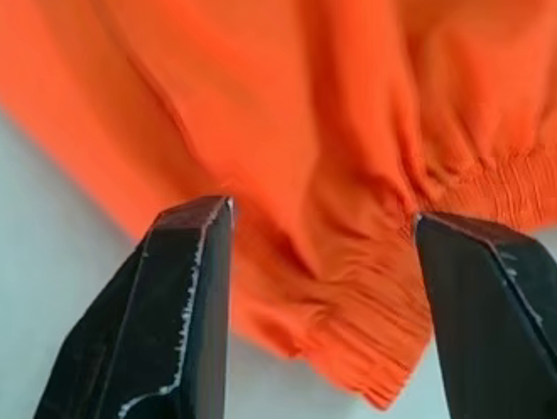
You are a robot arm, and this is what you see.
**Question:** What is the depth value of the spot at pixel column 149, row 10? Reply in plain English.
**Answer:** From the look of it, the spot at pixel column 149, row 10 is 17.3 centimeters from the camera.

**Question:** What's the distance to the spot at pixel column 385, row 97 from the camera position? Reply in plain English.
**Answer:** The z-distance from the camera to the spot at pixel column 385, row 97 is 17.3 centimeters.

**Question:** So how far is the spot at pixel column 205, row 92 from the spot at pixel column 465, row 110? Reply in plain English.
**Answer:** In the real scene, the spot at pixel column 205, row 92 and the spot at pixel column 465, row 110 are separated by 7.1 centimeters, point to point.

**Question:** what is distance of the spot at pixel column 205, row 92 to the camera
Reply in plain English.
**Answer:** The image puts the spot at pixel column 205, row 92 at a depth of 16.8 centimeters.

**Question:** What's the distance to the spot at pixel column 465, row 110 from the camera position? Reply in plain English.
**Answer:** Seen from the camera, the spot at pixel column 465, row 110 lies at a depth of 18.2 centimeters.

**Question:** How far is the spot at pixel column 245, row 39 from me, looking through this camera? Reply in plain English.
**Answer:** From where the picture was taken, the spot at pixel column 245, row 39 is about 17.1 centimeters away.

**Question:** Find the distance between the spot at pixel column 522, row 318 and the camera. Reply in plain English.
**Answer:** The estimated depth of the spot at pixel column 522, row 318 from the camera is 6.8 centimeters.

